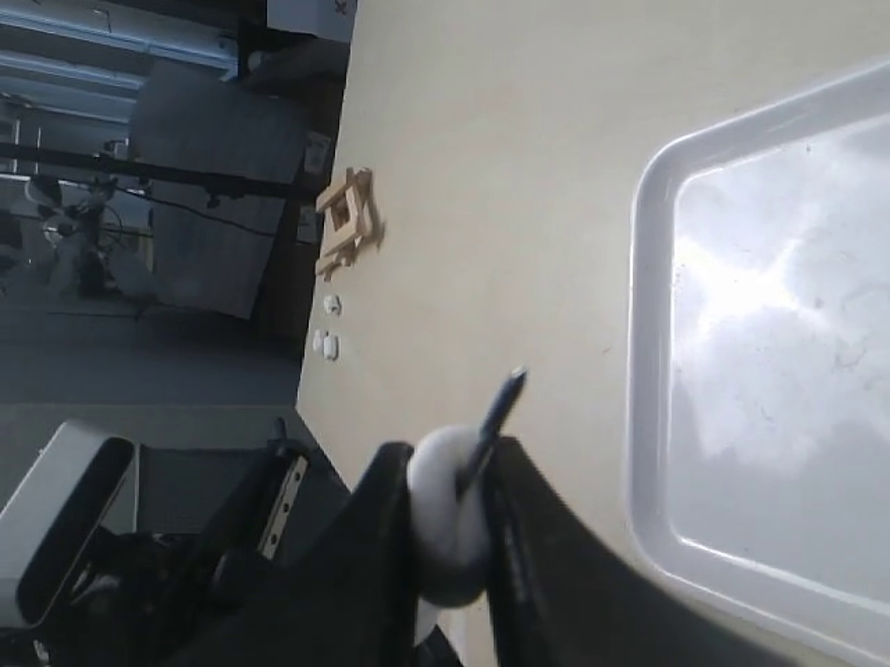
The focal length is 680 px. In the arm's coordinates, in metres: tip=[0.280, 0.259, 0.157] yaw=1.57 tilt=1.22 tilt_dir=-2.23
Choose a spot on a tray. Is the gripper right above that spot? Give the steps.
Tray: pixel (758, 437)
Going straight down, the gripper lands: right of the image
Error right in the image: about -0.079 m
Error up in the image: about 0.022 m
Image right, in the arm's axes = (cos(yaw), sin(yaw)) = (cos(1.57), sin(1.57)) = (0.001, 1.000)
Image up, in the arm's axes = (-sin(yaw), cos(yaw)) = (-1.000, 0.001)
Move = error right * image right + error up * image up = -0.079 * (0.001, 1.000) + 0.022 * (-1.000, 0.001) = (-0.022, -0.079) m
Target = tip + move = (0.280, 0.259) + (-0.022, -0.079) = (0.258, 0.180) m
Distance to move = sqrt((-0.022)^2 + (-0.079)^2) = 0.082 m
Lined up (within 0.02 m)? 0.082 >= 0.02, so no
